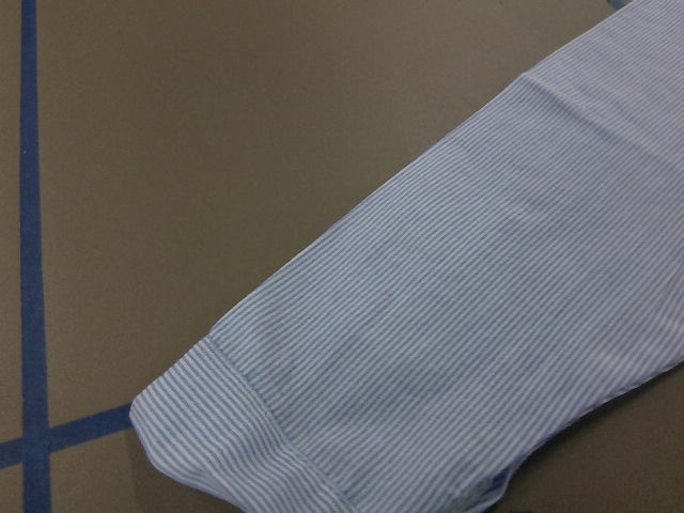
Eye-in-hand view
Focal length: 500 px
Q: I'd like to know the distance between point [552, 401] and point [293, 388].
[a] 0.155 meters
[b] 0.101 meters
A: [b] 0.101 meters
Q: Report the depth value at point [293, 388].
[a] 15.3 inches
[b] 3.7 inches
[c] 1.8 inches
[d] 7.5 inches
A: [d] 7.5 inches
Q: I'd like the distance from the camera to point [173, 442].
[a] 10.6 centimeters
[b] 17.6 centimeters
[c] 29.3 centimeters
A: [b] 17.6 centimeters
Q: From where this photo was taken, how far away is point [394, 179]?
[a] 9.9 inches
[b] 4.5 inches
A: [a] 9.9 inches
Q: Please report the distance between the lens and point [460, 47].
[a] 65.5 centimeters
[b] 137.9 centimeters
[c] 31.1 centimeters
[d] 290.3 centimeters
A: [c] 31.1 centimeters
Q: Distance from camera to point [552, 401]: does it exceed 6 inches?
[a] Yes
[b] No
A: [a] Yes
